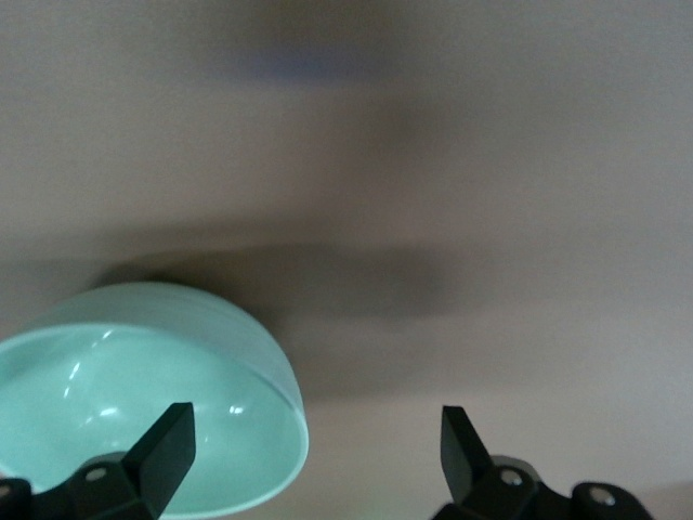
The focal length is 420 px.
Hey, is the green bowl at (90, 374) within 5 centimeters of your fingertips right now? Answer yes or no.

No.

